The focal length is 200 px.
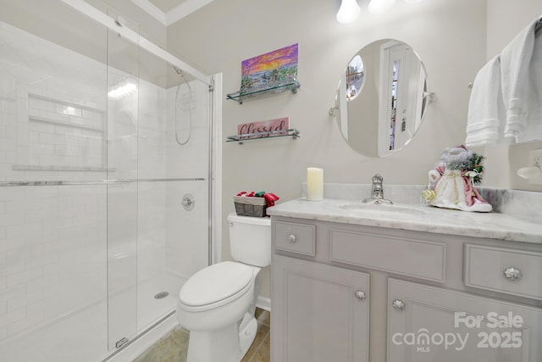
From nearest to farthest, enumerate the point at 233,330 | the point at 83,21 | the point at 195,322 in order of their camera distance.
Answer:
the point at 195,322
the point at 233,330
the point at 83,21

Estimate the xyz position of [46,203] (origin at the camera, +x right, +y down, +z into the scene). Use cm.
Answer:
(-147, 14, 131)

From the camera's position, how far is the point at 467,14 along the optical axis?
1.03m

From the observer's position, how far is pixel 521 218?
0.74 metres

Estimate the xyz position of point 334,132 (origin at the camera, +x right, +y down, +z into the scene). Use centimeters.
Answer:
(43, -33, 135)

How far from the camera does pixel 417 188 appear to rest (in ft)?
3.71

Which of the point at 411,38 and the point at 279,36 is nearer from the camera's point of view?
the point at 411,38

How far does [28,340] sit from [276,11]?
2.66 m

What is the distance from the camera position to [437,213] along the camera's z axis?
0.87 metres

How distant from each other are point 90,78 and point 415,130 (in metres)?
2.27

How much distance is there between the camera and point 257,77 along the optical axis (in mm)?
1587

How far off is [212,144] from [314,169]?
3.46 ft

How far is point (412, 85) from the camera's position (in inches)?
45.7

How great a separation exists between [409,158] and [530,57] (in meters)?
0.60

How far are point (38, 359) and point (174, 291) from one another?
0.78 meters

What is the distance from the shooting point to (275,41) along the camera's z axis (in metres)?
1.53

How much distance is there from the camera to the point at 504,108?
767mm

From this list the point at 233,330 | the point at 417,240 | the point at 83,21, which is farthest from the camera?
the point at 83,21

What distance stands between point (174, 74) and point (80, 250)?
162 cm

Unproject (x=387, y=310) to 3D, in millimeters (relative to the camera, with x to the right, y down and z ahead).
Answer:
(428, 477, 737)

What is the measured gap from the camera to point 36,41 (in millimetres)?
1282

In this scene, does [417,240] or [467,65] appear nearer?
[417,240]
